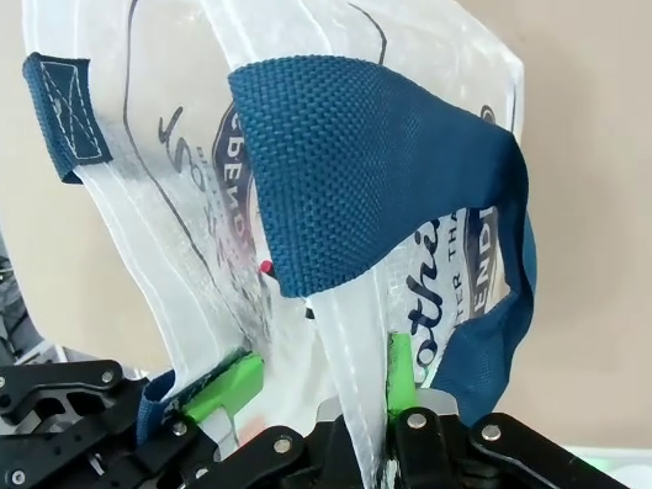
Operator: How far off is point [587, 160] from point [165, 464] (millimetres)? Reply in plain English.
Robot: They're about 328 mm apart.
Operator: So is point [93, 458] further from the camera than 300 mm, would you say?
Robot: no
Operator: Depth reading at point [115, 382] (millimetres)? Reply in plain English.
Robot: 151 mm.
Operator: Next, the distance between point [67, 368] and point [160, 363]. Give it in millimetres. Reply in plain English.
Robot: Roughly 371 mm in a straight line.
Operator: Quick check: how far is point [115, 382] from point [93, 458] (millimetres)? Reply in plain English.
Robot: Approximately 33 mm.
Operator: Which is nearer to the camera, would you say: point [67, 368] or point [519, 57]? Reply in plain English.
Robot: Point [67, 368] is closer.
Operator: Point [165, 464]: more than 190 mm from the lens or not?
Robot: no
